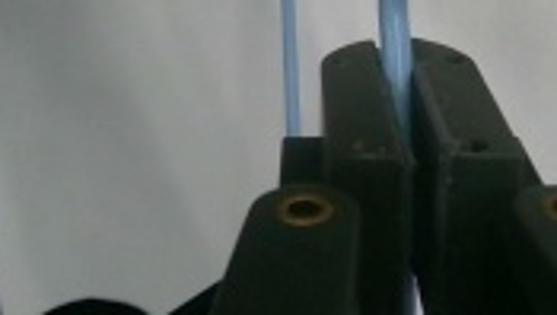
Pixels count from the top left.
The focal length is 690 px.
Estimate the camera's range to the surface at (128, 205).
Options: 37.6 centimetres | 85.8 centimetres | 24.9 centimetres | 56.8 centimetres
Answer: 24.9 centimetres
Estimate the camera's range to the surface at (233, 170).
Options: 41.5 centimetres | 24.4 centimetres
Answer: 24.4 centimetres
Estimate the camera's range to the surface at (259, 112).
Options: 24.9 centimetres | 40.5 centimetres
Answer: 24.9 centimetres
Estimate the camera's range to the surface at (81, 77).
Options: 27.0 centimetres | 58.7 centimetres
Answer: 27.0 centimetres
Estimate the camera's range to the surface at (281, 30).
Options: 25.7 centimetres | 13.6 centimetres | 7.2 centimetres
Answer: 25.7 centimetres
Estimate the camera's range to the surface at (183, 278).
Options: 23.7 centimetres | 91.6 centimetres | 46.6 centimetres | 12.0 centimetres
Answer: 23.7 centimetres
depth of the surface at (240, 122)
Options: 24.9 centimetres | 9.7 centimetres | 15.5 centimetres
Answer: 24.9 centimetres
